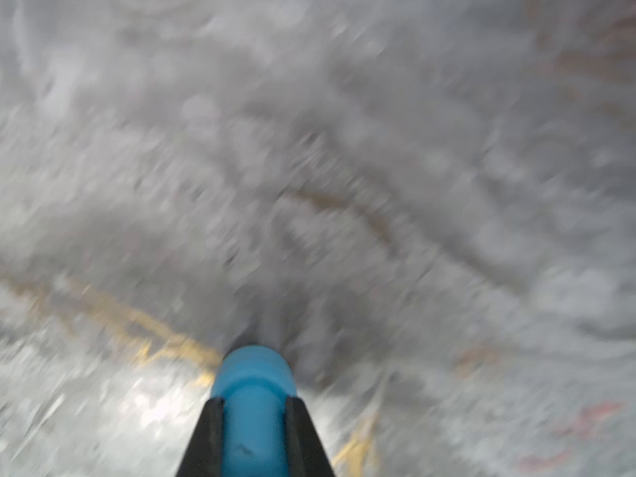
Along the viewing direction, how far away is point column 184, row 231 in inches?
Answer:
Its depth is about 3.9 in.
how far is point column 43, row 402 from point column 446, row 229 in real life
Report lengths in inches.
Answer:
approx 5.3 in
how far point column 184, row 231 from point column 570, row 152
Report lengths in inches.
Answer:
4.4 in or so.
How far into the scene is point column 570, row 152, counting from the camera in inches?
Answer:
About 4.3 in.
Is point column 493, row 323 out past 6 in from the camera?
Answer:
No
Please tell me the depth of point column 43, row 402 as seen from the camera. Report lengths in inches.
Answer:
4.0 in from the camera.
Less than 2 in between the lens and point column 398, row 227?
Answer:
No
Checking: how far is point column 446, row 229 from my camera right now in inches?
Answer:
4.3 in from the camera.
